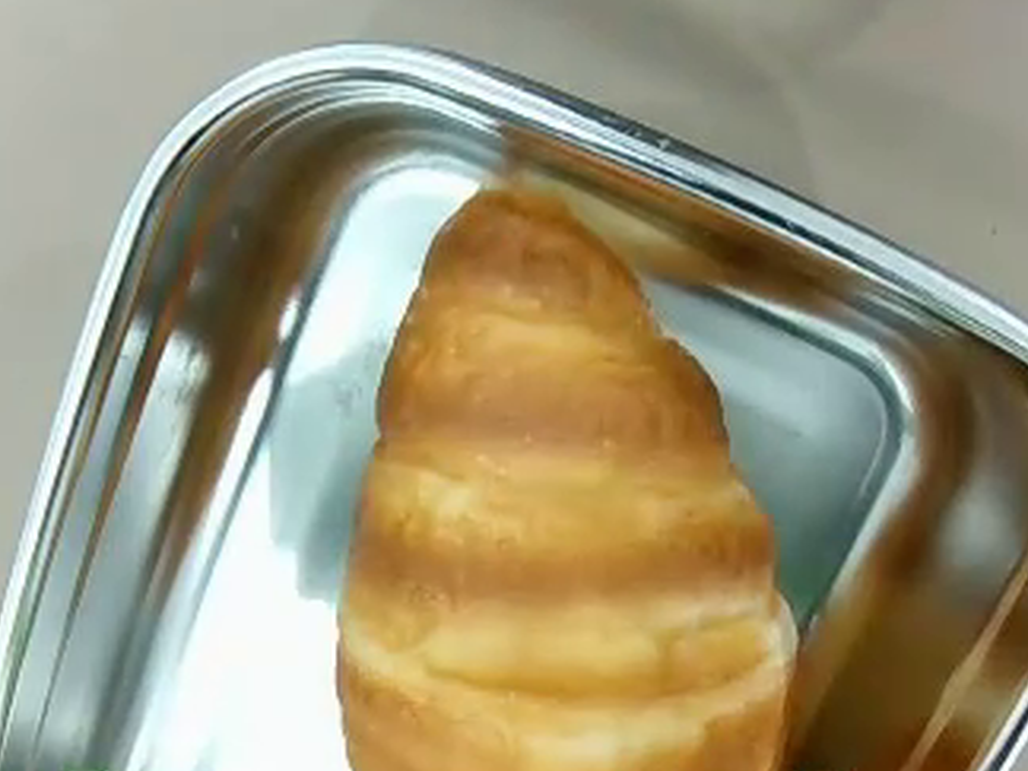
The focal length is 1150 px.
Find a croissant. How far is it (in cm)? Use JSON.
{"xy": [560, 604], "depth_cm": 14.9}
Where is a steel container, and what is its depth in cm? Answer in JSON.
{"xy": [128, 477], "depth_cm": 15.6}
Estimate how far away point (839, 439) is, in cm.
17.7
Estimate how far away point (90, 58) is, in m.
0.176
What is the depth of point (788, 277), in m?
0.165
